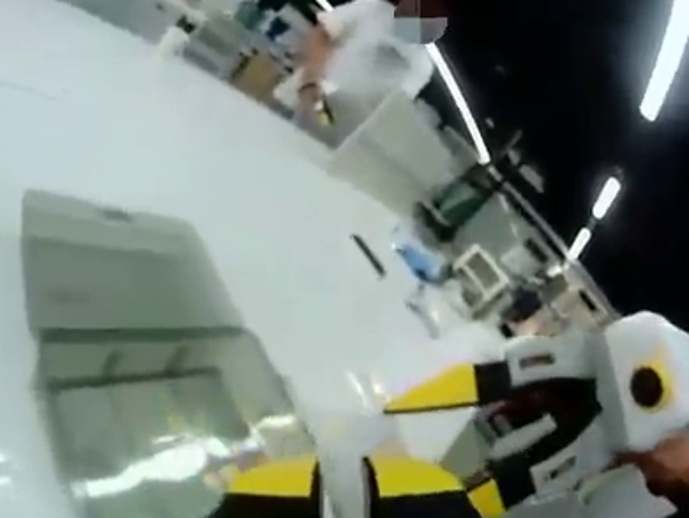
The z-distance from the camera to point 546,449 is 16.8cm.
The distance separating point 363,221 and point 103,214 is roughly 83.5cm.
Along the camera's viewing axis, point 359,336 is 51.2cm out.
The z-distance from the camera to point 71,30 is 51.2cm.
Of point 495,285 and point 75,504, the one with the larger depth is point 495,285.
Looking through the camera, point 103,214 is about 24.6cm away.
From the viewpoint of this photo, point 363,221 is 104.3cm away.
